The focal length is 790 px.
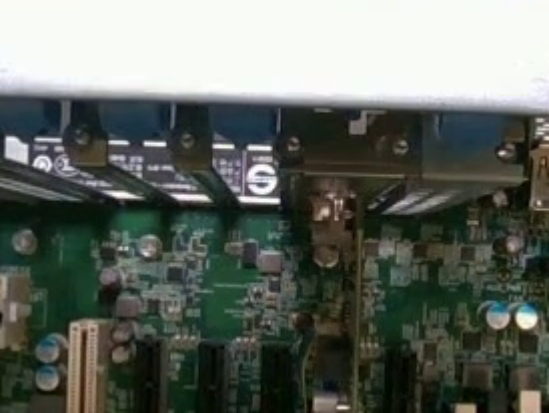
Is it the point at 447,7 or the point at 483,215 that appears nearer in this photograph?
the point at 447,7

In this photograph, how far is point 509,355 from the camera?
0.851ft

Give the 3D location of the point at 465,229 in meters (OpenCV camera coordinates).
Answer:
(0.064, 0.008, 0.263)

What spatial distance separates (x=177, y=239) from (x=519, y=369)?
0.396 ft

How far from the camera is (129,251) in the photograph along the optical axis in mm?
263

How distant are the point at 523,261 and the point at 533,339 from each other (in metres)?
0.026

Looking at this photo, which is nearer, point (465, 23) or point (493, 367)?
point (465, 23)

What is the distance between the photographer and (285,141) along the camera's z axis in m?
0.153

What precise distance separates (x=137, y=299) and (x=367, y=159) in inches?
5.16

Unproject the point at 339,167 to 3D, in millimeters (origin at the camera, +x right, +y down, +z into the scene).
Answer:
(13, -7, 153)

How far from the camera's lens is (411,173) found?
0.499ft

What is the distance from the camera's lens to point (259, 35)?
4.41 inches

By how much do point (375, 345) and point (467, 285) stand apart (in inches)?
1.44

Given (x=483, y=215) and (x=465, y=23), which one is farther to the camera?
(x=483, y=215)

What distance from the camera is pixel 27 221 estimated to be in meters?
0.264

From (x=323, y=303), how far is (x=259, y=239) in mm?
30

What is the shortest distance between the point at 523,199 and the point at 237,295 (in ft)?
0.320

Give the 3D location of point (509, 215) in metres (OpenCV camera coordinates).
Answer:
(0.078, 0.003, 0.262)

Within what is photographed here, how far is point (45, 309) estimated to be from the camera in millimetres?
262

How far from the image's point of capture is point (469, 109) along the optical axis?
113mm

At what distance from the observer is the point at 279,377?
254 mm
